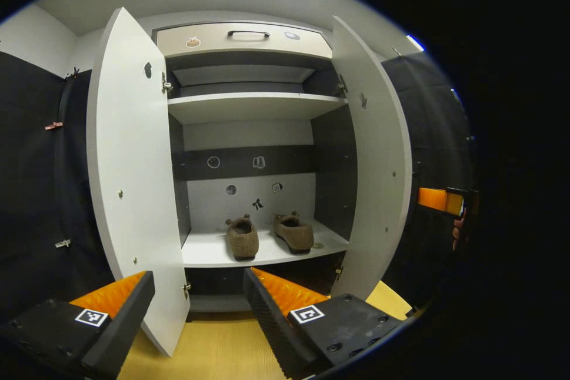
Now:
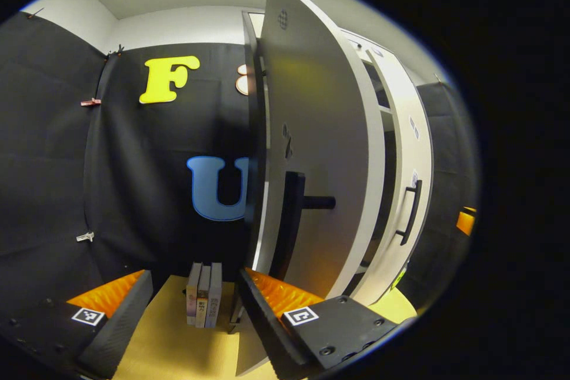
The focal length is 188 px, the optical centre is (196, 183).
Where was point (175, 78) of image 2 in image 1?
hidden
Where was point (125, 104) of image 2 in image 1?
[83, 124]
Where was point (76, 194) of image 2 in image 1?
[50, 207]
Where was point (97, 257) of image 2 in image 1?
[76, 260]
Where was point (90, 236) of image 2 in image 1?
[67, 242]
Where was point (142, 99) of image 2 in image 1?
hidden
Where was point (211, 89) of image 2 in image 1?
hidden
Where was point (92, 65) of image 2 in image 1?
[52, 90]
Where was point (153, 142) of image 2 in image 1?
hidden
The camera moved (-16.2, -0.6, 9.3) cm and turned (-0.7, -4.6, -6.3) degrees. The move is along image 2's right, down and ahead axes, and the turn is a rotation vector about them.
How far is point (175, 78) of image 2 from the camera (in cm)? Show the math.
In image 1: hidden, so can't triangulate
Depth by eye ≈ 76.4 cm
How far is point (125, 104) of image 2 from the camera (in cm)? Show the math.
In image 1: (83, 124)
Lens distortion: too large to triangulate
Depth by eye ≈ 77.9 cm
